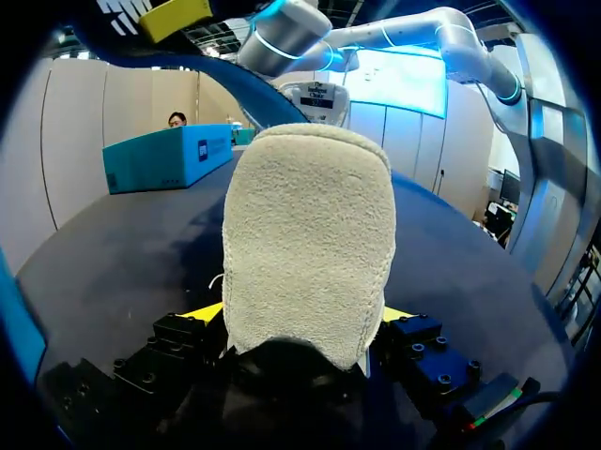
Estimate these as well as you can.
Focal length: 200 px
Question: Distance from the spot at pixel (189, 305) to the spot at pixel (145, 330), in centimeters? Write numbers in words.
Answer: Five centimetres

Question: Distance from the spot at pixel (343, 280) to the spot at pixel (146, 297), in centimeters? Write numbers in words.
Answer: Seventeen centimetres

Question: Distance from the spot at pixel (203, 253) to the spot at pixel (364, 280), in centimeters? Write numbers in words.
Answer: Eighteen centimetres

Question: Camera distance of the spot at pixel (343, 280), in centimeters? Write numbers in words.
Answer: Six centimetres

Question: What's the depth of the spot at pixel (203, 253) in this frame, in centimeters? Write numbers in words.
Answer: Nineteen centimetres

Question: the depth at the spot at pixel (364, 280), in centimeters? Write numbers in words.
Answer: Six centimetres

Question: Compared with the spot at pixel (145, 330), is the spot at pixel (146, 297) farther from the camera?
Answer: Yes

